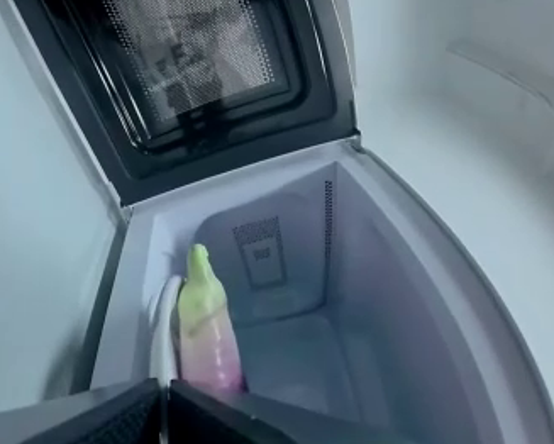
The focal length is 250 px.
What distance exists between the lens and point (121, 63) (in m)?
0.178

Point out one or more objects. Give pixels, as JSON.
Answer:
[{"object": "eggplant", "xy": [205, 324]}]

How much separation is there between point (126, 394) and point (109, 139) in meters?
0.212

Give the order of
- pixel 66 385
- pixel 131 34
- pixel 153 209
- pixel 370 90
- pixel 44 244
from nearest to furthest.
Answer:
pixel 66 385
pixel 44 244
pixel 131 34
pixel 153 209
pixel 370 90

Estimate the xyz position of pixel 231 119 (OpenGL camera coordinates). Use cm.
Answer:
(-3.6, 9.2, -22.4)

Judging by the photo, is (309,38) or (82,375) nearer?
(82,375)

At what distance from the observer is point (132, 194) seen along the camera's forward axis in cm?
22.4

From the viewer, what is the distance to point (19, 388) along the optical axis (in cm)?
6.7

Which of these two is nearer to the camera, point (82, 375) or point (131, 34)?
point (82, 375)

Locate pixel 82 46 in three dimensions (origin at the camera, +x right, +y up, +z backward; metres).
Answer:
(-0.143, 0.157, -0.153)

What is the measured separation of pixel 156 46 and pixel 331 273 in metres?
0.317

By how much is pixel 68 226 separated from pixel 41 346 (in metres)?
0.097

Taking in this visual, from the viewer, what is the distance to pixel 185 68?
19.9 cm

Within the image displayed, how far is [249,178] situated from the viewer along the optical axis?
0.245 m

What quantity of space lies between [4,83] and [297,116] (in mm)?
238

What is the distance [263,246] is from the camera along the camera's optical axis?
13.16 inches

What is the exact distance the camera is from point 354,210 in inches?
9.43

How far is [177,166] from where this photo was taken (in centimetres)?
22.3
